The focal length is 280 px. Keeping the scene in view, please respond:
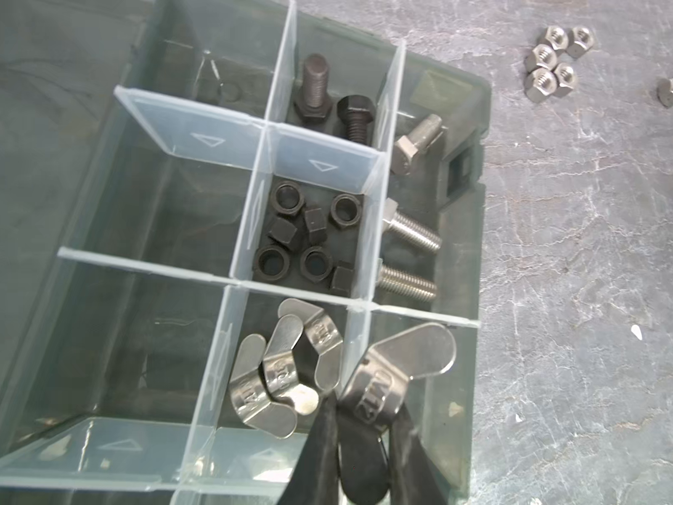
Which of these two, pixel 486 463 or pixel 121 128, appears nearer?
pixel 121 128

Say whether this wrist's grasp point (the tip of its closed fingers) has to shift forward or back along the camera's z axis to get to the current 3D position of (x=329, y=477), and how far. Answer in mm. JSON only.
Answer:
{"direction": "back", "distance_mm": 34}

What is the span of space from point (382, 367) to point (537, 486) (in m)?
0.196

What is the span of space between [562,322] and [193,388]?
0.863ft

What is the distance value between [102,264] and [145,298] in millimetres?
56

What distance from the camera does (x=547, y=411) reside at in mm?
195

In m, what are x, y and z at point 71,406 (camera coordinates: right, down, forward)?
(-0.124, 0.068, 0.148)

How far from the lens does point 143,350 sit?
0.169 m

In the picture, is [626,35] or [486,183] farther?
[626,35]

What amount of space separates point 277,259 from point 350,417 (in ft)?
0.367

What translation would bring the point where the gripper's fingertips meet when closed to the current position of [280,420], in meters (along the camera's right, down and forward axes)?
(-0.038, 0.035, 0.063)

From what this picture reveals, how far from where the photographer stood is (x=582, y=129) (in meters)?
0.244

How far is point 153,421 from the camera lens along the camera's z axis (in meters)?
0.163

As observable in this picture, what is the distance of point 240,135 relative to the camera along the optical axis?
15.1cm

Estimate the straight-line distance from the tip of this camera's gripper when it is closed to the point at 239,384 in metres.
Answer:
0.090

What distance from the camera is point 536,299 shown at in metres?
0.208

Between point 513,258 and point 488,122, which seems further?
point 513,258

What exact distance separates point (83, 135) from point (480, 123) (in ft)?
0.800

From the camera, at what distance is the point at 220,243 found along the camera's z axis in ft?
0.602

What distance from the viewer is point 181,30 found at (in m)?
0.175

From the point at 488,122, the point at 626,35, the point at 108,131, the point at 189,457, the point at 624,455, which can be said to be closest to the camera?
the point at 189,457

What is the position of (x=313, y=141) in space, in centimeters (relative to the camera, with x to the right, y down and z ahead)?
(-1.1, -5.3, 14.5)

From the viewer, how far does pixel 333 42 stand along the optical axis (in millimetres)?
172

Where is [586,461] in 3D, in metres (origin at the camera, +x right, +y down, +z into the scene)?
(0.184, 0.144, 0.192)

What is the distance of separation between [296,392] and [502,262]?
172 mm

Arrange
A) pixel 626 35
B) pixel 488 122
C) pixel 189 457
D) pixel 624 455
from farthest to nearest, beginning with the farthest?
pixel 626 35 → pixel 624 455 → pixel 488 122 → pixel 189 457

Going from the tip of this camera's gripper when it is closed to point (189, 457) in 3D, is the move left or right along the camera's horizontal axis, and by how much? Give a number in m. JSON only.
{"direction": "left", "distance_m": 0.064}
